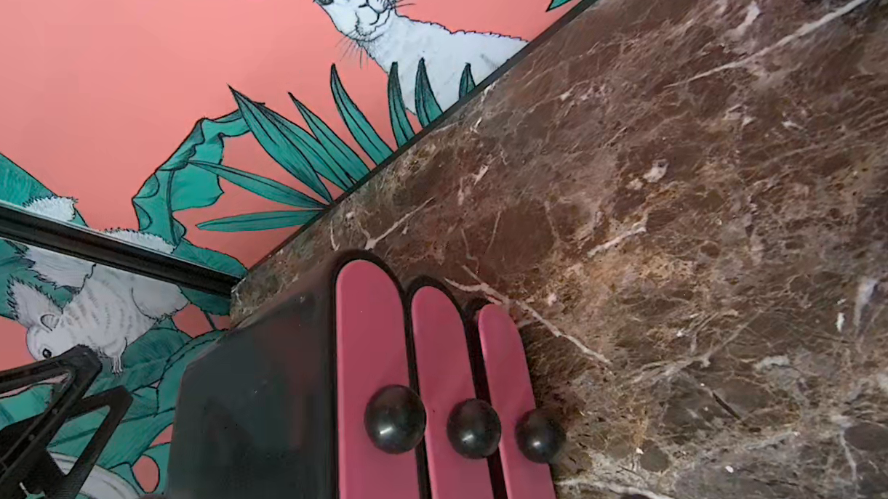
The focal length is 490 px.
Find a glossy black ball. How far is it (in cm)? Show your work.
Pixel: (396, 415)
Endpoints: (364, 419), (425, 419)
Size in the image = 425 - 364 = 61 px
True size ≈ 3.0 cm
Distance from the camera = focal length * true size / size in the image = 490 * 3.0 / 61 = 24.1 cm
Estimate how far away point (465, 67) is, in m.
0.518
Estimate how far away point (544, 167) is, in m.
0.409
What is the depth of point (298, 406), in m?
0.243
